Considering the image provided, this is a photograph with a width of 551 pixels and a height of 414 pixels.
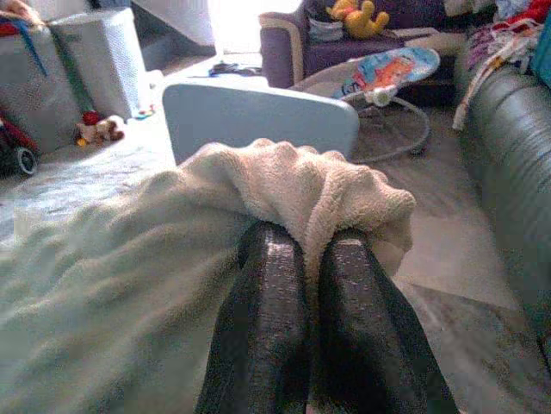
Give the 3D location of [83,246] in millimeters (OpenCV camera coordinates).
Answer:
(-70, 15, 126)

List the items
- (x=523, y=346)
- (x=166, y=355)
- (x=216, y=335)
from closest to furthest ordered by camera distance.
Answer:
(x=216, y=335) → (x=166, y=355) → (x=523, y=346)

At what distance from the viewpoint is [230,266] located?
104 millimetres

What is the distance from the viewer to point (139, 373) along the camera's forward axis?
0.285 ft

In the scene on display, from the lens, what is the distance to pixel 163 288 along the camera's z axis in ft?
0.342

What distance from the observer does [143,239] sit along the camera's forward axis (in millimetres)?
110

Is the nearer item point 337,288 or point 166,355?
point 337,288

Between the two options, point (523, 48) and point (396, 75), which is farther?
point (396, 75)

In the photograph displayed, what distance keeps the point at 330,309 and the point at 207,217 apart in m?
0.056

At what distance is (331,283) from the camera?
67 millimetres

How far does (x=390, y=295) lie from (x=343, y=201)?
0.089ft

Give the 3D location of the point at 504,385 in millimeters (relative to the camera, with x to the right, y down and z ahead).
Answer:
(507, 407, 790)

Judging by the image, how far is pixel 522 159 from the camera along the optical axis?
0.807 metres

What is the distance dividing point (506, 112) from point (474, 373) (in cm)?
65.7

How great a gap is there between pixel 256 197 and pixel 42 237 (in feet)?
0.330

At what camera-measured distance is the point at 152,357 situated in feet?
0.292

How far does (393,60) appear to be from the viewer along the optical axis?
1492 millimetres
